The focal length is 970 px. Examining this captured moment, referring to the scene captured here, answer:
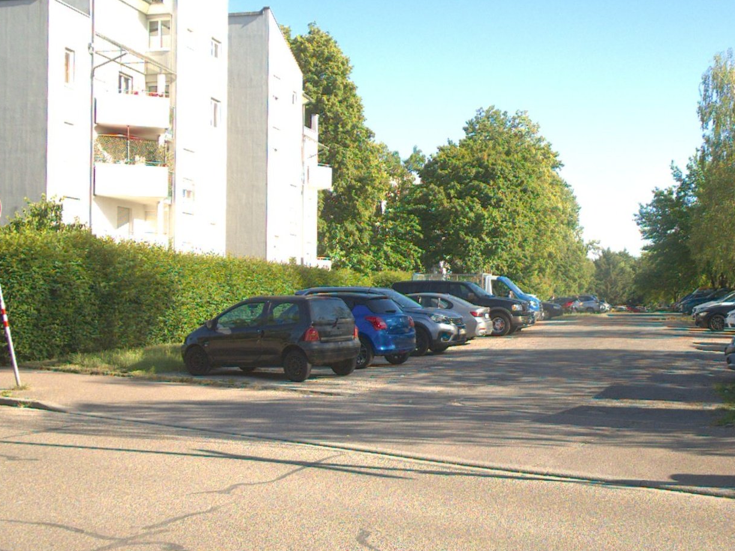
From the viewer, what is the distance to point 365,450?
35.1 ft

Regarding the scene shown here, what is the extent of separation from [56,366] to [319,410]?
8.94 meters

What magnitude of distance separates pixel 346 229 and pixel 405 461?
6270 centimetres

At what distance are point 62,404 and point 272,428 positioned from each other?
431 cm

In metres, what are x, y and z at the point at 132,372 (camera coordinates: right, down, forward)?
(-4.38, 1.73, 18.57)

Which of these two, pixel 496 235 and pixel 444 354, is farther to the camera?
pixel 496 235

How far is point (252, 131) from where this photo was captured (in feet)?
175

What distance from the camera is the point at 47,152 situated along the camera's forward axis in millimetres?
37261

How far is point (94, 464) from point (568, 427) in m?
5.40

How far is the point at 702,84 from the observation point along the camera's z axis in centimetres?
5235

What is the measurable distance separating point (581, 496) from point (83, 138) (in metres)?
34.7

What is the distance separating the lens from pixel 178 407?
14.3 meters

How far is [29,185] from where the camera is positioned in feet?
123

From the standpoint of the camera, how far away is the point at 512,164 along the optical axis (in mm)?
78557

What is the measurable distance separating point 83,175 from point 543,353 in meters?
23.6

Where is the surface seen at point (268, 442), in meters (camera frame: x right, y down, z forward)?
(-1.14, 1.83, 11.24)

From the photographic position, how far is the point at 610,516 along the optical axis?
7.14 meters

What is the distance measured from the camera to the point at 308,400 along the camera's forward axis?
14.6 metres

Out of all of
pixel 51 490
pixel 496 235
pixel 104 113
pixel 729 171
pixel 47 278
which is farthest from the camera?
pixel 496 235

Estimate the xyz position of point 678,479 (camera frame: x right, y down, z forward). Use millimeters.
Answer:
(2840, 1776, 8624)

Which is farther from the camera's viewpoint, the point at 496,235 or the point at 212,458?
the point at 496,235

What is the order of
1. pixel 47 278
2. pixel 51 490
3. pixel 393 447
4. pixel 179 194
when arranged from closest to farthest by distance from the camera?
pixel 51 490, pixel 393 447, pixel 47 278, pixel 179 194

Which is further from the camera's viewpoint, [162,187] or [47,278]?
[162,187]
